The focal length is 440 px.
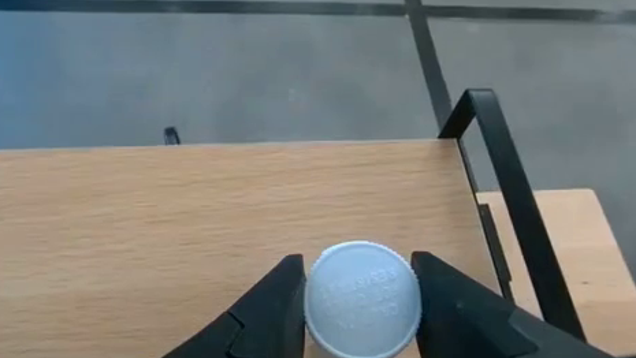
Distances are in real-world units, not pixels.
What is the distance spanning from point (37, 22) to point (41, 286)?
1.752 metres

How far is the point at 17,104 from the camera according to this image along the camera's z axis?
136.6 cm

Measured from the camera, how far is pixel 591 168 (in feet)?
4.731

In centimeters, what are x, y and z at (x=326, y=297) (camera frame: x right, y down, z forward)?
(0.2, 2.5, 9.3)

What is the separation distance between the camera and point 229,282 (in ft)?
0.526

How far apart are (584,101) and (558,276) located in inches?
68.76

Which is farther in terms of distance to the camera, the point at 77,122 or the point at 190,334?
the point at 77,122

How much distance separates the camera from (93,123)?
4.440 feet

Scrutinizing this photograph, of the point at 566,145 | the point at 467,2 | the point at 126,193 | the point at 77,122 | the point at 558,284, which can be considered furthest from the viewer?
the point at 467,2

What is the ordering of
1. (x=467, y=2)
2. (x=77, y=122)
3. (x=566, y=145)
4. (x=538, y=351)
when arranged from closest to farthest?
1. (x=538, y=351)
2. (x=77, y=122)
3. (x=566, y=145)
4. (x=467, y=2)

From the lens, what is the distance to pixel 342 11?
1.756 metres

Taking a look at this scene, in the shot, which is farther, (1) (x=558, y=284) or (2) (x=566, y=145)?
(2) (x=566, y=145)

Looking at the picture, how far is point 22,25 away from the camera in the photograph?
1542 mm

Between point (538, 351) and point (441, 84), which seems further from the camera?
point (441, 84)

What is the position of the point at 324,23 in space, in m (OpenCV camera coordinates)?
(0.026, -0.588, 1.704)

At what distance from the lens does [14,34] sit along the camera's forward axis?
4.975 feet

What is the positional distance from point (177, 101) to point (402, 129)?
0.735 metres

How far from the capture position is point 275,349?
65 mm

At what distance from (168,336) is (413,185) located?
11.2 centimetres

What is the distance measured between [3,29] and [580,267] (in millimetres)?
1834

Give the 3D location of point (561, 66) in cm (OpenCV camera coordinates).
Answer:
(92.9, -42.9, 169.3)

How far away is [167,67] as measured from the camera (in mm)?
1502

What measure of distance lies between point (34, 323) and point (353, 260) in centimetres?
11.8
